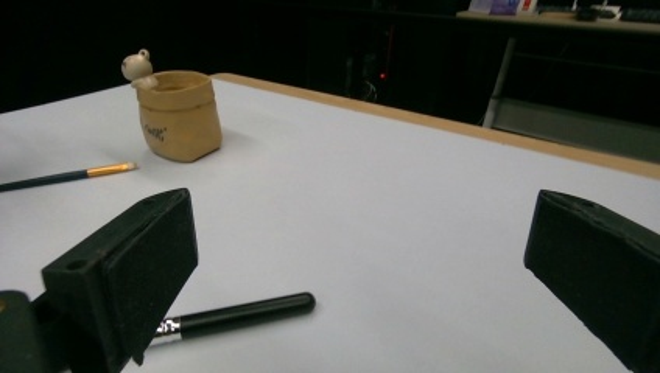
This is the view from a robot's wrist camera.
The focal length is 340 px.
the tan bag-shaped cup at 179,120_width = 8 cm
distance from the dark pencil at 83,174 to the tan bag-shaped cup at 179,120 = 11 cm
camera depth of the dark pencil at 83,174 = 32 cm
